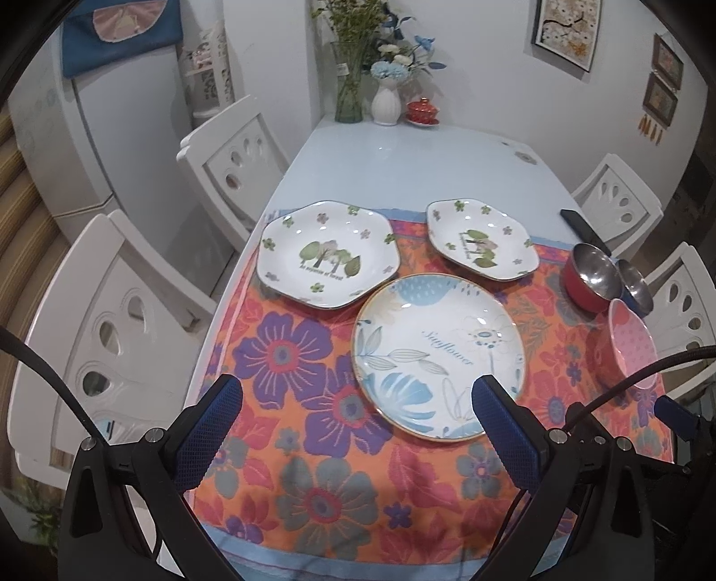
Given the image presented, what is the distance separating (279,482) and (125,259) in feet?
1.141

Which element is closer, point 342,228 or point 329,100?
point 342,228

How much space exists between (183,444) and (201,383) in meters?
0.253

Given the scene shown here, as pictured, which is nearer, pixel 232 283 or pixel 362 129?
pixel 232 283

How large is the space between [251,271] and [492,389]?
1.136 ft

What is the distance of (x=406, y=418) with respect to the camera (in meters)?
0.245

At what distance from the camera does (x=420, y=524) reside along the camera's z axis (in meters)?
0.190

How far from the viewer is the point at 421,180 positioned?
53.4 centimetres

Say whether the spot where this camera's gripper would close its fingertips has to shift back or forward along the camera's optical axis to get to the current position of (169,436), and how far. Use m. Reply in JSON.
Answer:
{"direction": "back", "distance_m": 0.067}

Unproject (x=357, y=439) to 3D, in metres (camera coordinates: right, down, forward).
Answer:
(0.002, 0.140, 0.246)

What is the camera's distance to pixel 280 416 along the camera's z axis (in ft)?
0.843

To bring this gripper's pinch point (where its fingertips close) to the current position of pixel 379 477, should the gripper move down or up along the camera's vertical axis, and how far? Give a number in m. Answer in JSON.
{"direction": "down", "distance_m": 0.137}

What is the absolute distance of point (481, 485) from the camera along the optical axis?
0.211 meters

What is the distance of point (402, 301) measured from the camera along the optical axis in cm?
32.8

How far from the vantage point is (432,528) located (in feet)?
0.614

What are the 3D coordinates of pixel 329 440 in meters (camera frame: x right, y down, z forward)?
(-0.026, 0.140, 0.245)

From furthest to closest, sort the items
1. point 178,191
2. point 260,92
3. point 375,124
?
point 178,191
point 375,124
point 260,92

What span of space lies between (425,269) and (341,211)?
15.5 centimetres

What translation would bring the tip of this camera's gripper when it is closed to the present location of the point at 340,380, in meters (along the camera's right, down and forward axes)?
(-0.015, 0.052, 0.153)

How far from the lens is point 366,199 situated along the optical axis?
19.01 inches

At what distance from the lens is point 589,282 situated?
1.118 ft

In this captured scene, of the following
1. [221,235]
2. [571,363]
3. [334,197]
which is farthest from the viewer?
[221,235]

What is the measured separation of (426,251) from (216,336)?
1.025 feet

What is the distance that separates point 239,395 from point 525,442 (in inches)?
4.30

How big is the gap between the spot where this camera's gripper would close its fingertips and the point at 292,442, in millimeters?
167

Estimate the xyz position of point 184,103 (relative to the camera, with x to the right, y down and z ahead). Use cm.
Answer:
(-66.9, -76.4, 71.2)

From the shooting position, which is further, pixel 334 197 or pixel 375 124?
pixel 375 124
